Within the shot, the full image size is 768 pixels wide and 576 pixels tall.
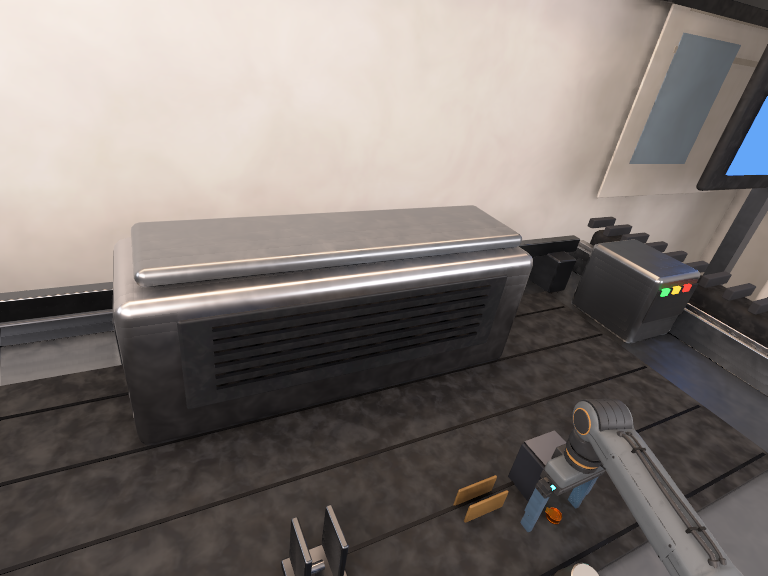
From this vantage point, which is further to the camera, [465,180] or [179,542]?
[465,180]

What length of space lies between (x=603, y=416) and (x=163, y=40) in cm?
153.9

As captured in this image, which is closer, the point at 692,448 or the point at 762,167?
the point at 692,448

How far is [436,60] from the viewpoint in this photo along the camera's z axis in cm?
178.0

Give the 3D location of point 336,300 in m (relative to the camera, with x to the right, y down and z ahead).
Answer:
(-0.102, 0.027, 0.970)

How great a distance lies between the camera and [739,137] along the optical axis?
1.800 metres

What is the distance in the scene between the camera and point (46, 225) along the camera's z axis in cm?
147.7

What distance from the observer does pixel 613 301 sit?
5.232 feet

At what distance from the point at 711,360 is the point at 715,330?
10.9 centimetres

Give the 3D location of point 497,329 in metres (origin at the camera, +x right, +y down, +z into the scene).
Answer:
(0.325, 0.119, 1.294)

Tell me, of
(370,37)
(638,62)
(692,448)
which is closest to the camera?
(692,448)

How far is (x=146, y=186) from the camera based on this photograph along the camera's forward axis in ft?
5.084

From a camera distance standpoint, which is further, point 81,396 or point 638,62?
point 638,62

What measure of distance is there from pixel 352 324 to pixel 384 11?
1211 millimetres

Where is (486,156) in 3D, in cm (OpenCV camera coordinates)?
(48.5, -62.2, 213.6)

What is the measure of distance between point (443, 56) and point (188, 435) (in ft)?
5.298

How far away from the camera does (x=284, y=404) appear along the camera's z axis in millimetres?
1068

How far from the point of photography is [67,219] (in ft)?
4.904

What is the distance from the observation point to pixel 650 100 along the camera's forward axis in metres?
2.360

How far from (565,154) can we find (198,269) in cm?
209.6

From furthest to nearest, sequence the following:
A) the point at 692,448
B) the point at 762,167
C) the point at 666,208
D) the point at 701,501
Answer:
1. the point at 666,208
2. the point at 762,167
3. the point at 692,448
4. the point at 701,501

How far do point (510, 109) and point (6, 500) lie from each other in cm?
213.9

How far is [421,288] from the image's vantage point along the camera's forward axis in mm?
1066
